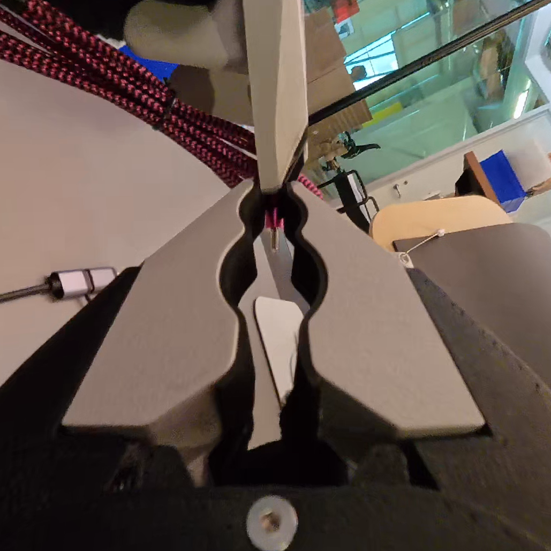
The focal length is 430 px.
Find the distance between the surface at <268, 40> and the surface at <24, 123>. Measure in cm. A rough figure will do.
23 cm or so.
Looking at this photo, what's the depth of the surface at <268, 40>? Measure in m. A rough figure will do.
Maybe 0.12 m.
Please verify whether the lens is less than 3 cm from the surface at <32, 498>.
no
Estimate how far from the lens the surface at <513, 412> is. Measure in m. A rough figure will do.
The camera is 0.07 m from the surface at <513, 412>.
